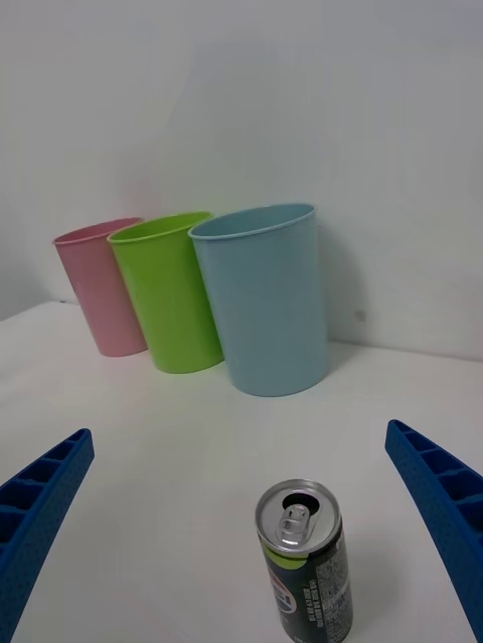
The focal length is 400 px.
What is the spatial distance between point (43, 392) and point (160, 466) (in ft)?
1.049

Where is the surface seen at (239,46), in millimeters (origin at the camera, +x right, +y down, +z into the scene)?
(4, -360, 506)

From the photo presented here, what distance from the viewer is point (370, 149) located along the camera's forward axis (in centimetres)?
47.1

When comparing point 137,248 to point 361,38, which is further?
point 137,248

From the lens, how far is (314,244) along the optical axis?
1.552ft

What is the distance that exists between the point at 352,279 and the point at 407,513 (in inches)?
12.59

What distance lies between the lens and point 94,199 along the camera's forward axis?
81.5 centimetres

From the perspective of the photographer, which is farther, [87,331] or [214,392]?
[87,331]

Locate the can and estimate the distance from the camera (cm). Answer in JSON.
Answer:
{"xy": [302, 563], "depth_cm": 21.9}

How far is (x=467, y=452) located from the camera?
0.379m

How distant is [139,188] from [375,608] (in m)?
0.694

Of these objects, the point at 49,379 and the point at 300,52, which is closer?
the point at 300,52

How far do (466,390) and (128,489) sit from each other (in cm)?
39.9

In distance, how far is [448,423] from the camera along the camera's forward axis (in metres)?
0.416

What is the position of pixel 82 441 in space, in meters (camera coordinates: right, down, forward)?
(-0.051, 0.039, 0.130)

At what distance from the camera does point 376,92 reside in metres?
0.442

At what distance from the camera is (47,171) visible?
0.865 meters

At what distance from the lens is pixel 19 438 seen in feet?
1.789
